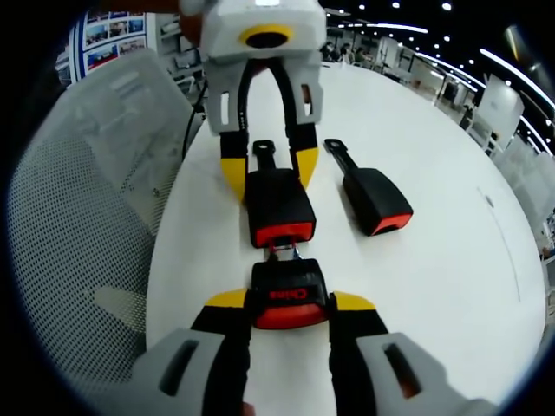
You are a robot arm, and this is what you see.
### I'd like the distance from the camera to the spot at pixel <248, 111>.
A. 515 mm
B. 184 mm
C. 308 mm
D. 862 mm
C

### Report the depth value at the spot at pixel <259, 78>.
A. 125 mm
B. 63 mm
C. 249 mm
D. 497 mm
D

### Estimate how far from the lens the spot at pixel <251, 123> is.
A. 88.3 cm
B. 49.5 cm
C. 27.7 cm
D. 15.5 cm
C

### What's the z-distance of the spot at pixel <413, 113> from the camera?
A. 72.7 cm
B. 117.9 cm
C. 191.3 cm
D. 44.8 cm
D

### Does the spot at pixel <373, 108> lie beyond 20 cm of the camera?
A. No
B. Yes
B

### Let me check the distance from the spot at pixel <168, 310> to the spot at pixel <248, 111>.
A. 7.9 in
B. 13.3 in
B

